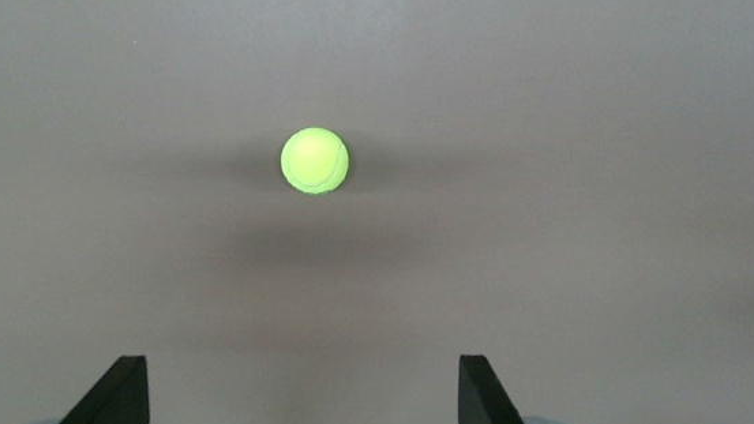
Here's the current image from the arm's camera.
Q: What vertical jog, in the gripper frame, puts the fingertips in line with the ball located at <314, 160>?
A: Shift 41 mm up.
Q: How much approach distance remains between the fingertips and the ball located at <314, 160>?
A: Something like 312 mm.
